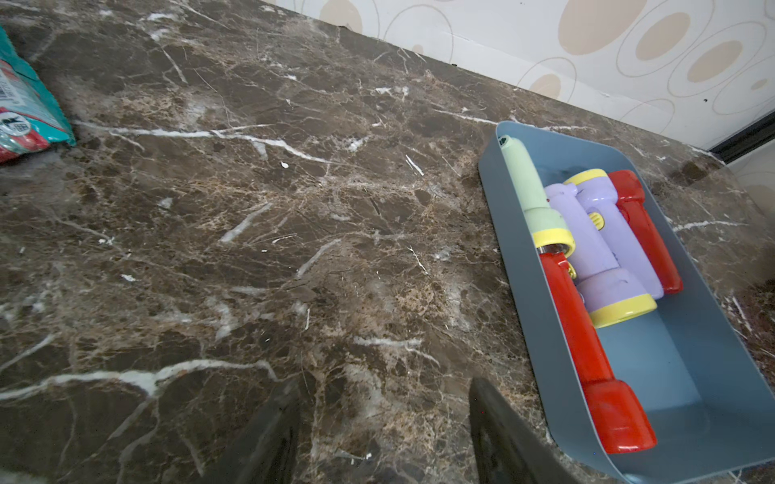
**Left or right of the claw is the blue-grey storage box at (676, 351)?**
Right.

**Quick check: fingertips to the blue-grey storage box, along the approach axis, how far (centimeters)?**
Around 11.8 cm.

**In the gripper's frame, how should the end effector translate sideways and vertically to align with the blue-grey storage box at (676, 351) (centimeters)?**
27.1 cm right, 11.1 cm down.

